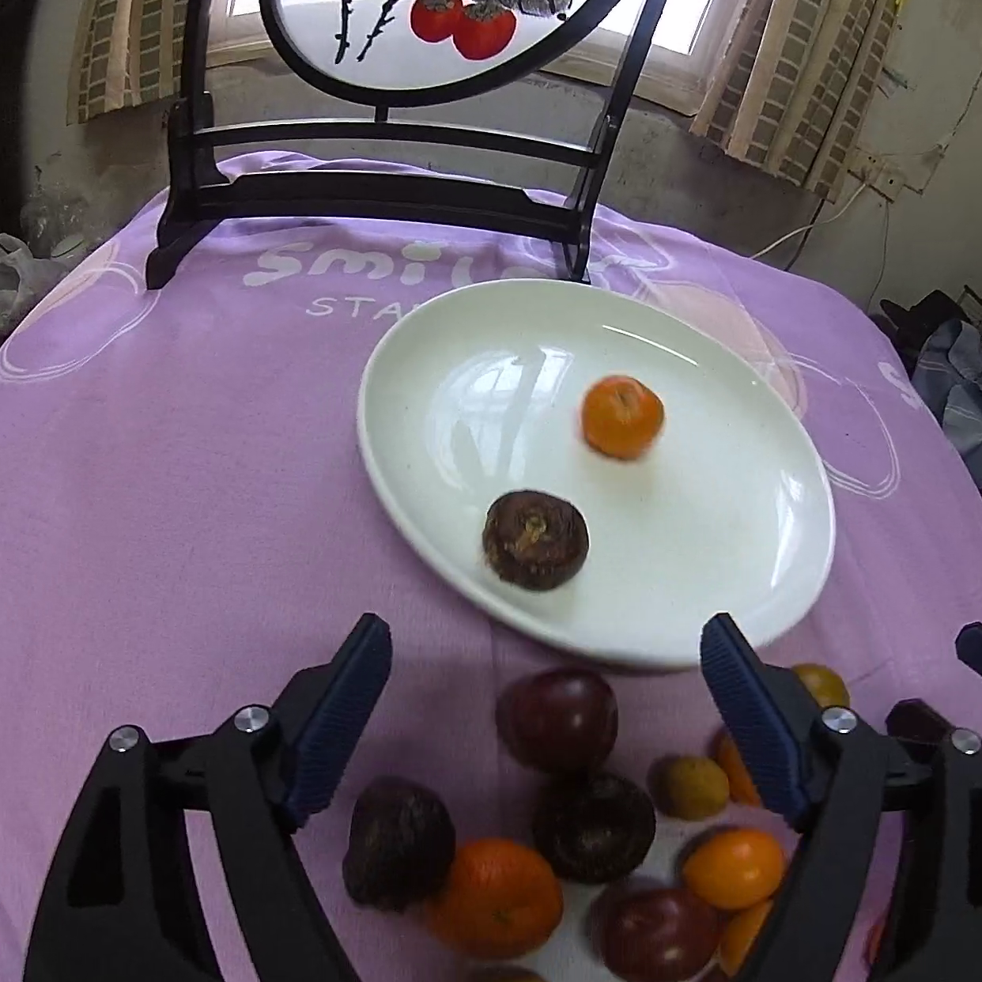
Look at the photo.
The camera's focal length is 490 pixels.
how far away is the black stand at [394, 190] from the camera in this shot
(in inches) around 12.5 in
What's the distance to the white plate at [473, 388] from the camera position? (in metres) around 0.257 m
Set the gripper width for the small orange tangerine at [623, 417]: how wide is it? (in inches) around 1.7 in
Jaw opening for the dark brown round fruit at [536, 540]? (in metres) around 0.041 m
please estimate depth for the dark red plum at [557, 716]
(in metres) around 0.142 m
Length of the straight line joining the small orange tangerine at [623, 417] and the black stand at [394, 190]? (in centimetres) around 26.9 cm
